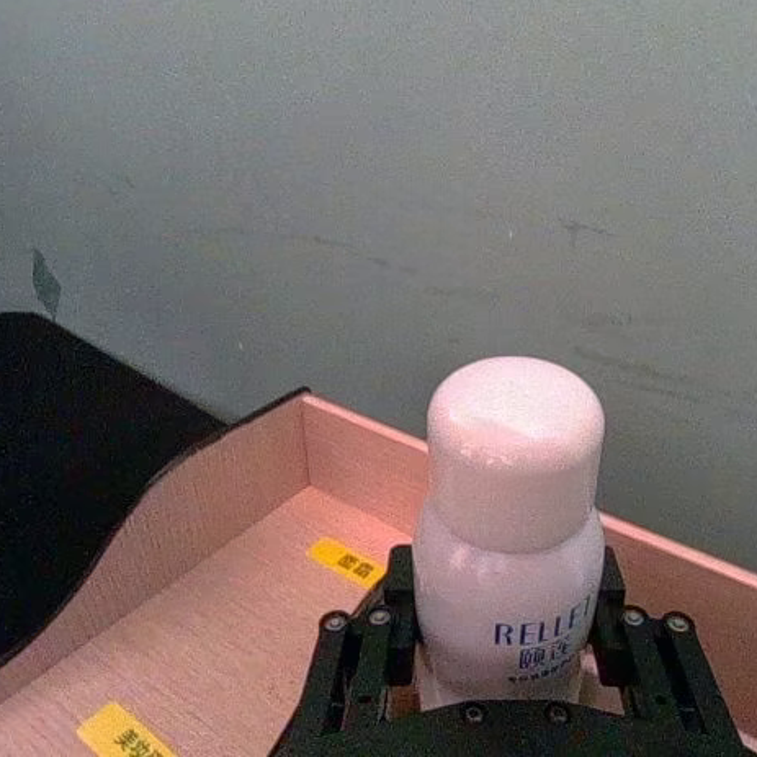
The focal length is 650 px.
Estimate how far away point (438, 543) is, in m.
0.13
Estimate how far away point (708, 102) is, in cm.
23.4
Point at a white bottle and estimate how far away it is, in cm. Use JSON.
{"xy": [510, 532], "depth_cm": 11.7}
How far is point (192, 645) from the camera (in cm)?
24.8
